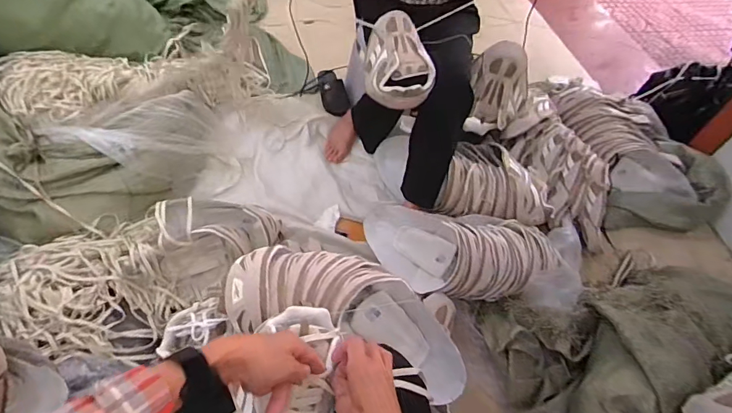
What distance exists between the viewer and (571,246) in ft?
3.567

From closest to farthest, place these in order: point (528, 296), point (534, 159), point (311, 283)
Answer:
point (311, 283) < point (528, 296) < point (534, 159)

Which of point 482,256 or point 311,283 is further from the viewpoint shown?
point 482,256

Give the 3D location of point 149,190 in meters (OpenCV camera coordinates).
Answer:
(-0.539, -0.039, 1.050)

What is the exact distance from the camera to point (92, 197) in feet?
3.288

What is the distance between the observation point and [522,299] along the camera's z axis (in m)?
0.995

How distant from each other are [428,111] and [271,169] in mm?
470

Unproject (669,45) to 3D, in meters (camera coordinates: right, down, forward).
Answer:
(1.588, -0.842, 2.207)

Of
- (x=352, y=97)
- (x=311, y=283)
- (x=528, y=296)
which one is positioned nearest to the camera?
(x=311, y=283)

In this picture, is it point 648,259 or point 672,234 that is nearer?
point 648,259

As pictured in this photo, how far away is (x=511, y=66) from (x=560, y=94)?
342 mm

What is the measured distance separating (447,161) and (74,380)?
3.042ft

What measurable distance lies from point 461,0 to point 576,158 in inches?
21.73

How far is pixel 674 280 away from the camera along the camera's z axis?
3.335 ft

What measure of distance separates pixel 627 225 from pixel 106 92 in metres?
1.530

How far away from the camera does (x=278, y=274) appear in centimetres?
67.0

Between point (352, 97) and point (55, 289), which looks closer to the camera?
point (55, 289)

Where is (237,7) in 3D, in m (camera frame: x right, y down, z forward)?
(-0.324, -0.501, 1.060)

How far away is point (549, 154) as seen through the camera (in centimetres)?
123.5

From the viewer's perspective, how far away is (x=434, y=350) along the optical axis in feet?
2.239

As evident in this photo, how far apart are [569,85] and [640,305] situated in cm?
75.6

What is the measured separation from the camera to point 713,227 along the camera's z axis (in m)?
1.367

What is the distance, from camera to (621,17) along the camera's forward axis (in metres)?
2.189
